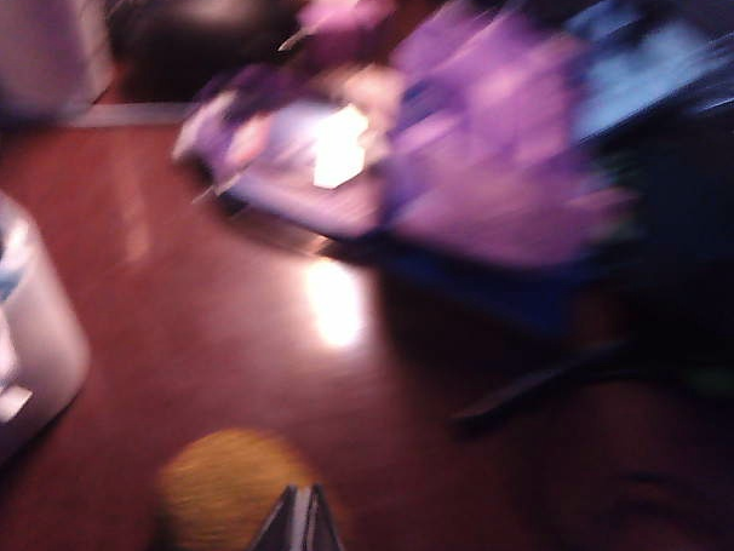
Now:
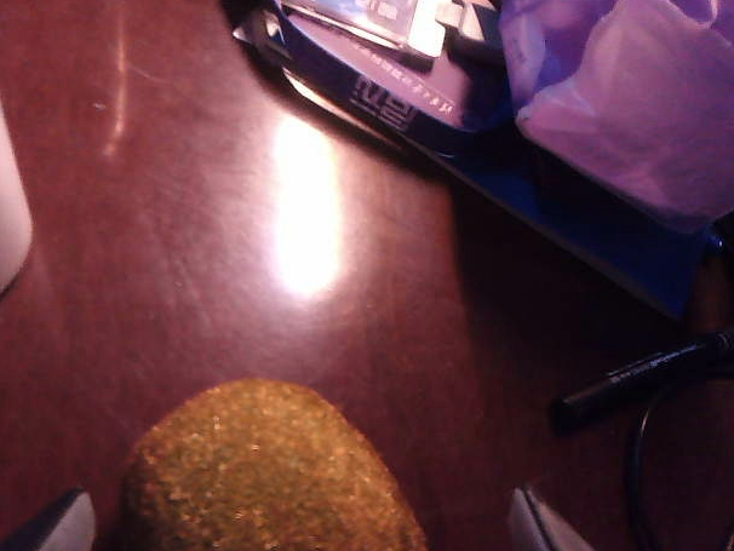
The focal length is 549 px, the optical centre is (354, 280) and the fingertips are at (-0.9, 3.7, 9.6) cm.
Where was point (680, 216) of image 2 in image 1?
[534, 267]
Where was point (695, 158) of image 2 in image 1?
[538, 225]
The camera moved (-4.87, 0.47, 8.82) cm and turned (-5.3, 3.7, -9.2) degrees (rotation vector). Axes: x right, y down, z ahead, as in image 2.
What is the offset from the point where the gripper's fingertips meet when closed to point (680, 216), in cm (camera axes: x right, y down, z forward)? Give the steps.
Same point in image 1: (534, 267)
Lens distortion: small
With the camera's turn undone = (534, 267) rotated by (5.3, -3.7, 9.2) degrees = (500, 243)
Disparity in x = 500 − 680 = -180 px
Pixels from centre = 500 − 354 = 146 px
Depth = (focal length × move right − pixels from centre × move ahead) ÷ disparity = (549 × (-4.87) − 146 × 8.82) ÷ (-180) = (-2673.63 − 1287.72) ÷ (-180) = -3961.35 ÷ (-180) = 22.0 cm
Right of the camera ≈ 12.9 cm
Down from the camera ≈ -2.6 cm
From the fingertips = (right, down, depth) − fingertips = (12.9, -2.6, 22.0) − (-0.9, 3.7, 9.6) = (13.8, -6.3, 12.4) cm
Between the fingers? no
